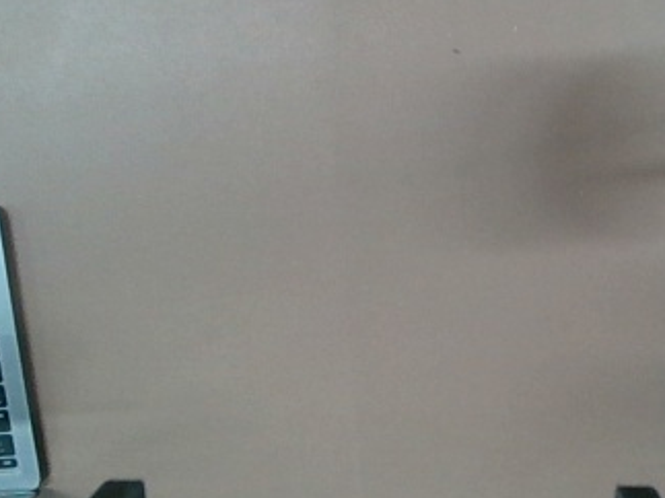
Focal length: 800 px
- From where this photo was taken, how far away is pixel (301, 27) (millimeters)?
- 538 mm.
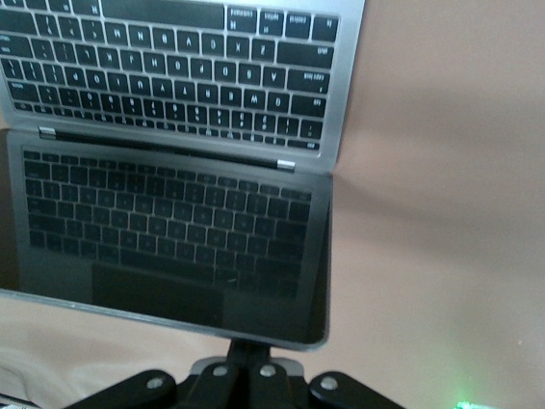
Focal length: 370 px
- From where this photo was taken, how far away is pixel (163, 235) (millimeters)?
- 220 mm.
